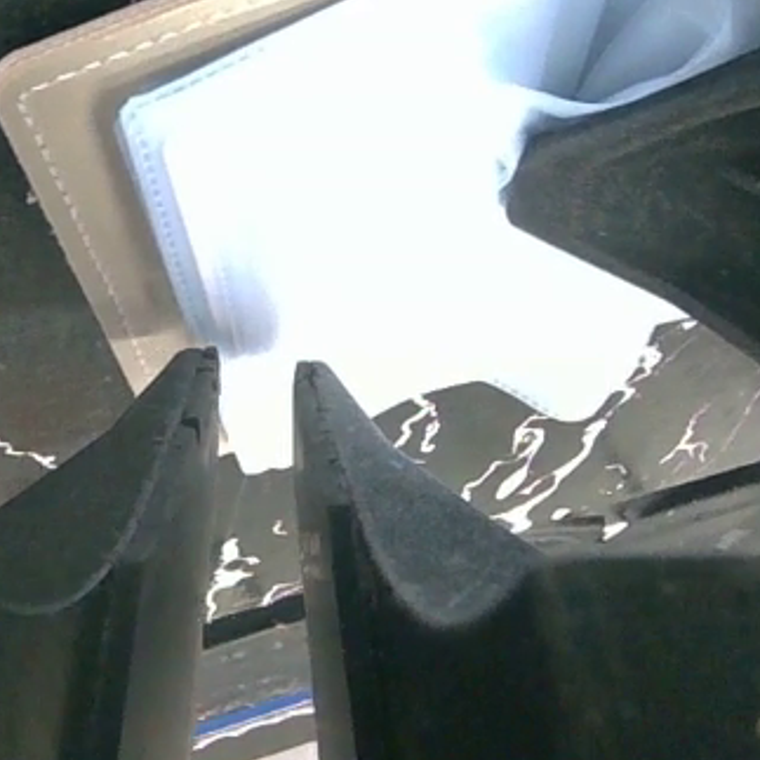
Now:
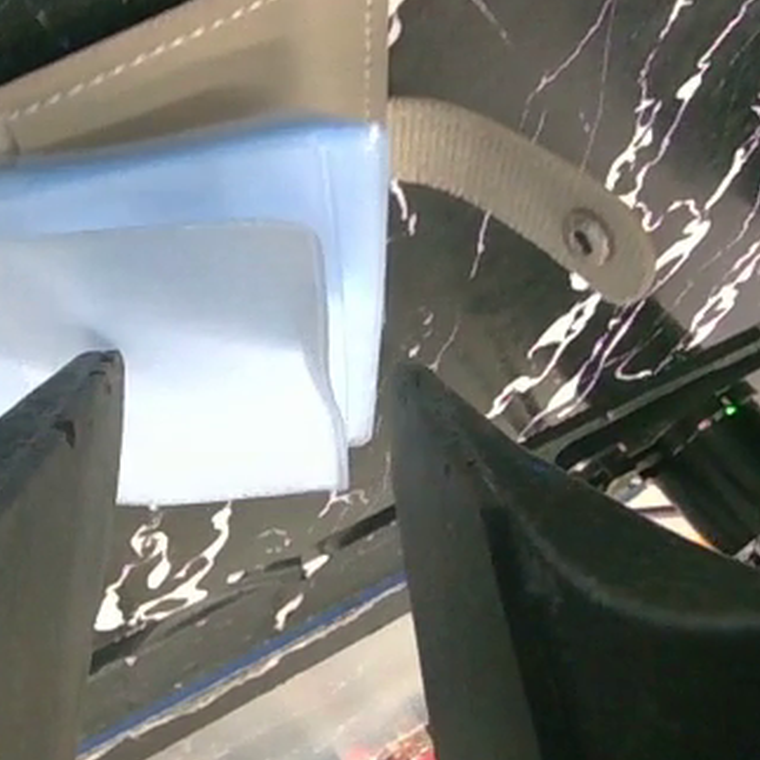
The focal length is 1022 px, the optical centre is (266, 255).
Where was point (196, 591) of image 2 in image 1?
[525, 519]
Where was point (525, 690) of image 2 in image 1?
on the gripper
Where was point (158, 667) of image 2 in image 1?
hidden
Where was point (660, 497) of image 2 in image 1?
out of view
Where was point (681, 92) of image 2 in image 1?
out of view
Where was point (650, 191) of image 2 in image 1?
out of view
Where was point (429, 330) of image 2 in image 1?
out of view
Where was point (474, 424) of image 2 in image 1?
on the gripper
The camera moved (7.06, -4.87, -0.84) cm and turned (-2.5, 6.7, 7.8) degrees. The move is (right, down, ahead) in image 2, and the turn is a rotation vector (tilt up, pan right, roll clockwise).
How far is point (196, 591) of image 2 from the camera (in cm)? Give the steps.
Same point in image 1: (525, 519)
Lens distortion: small
Without the rotation = (525, 519) rotated by (2.5, -6.7, -7.8) degrees = (428, 438)
Shift in x = 428 − 196 = 232 px
Pixels from centre = 428 − 266 = 162 px
Depth = (focal length × move right − pixels from centre × move ahead) ÷ shift = (1022 × 7.06 − 162 × (-0.84)) ÷ 232 = (7215.32 − (-136.08)) ÷ 232 = 7351.4 ÷ 232 = 31.7 cm
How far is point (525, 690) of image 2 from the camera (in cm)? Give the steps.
Same point in image 1: it moves with the camera, so can't triangulate
Depth ≈ 7.4 cm
